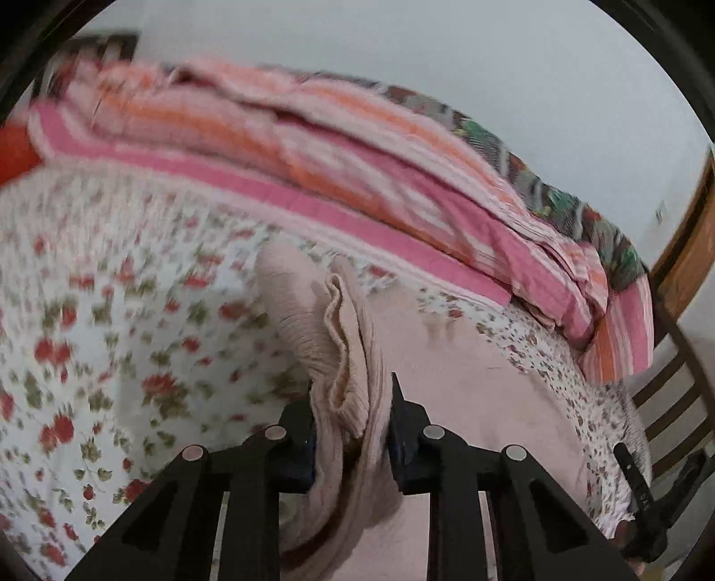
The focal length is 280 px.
<question>camera to pixel 443,347 distance pls
I need it in m. Leave out the unit.</question>
<answer>0.281</answer>
<question>So is pixel 351,183 further from the camera than 0.8 m, would you say? Reply YES or NO.</question>
<answer>NO</answer>
<question>Taking 0.1 m as the threshold, is pixel 313,499 beyond it from the camera? Reply YES or NO.</question>
<answer>NO</answer>
<question>In this picture, how far from the camera is pixel 428,469? I need it in m. Leave out the unit.</question>
<answer>0.066</answer>
<question>Work out how far pixel 411,156 is from the camera's viewpoint. I need it in m. Leave out the unit.</question>
<answer>0.363</answer>
<question>I'd like the distance from the camera to pixel 157,149. I need it in m. Leave out the unit.</question>
<answer>0.336</answer>
<question>How far away does pixel 491,428 sit from the point where this was shot? I need it in m. Leave out the unit.</question>
<answer>0.212</answer>
<question>Measure pixel 491,428 to pixel 428,469, straight line. I need it in m. Leave out the unit.</question>
<answer>0.190</answer>
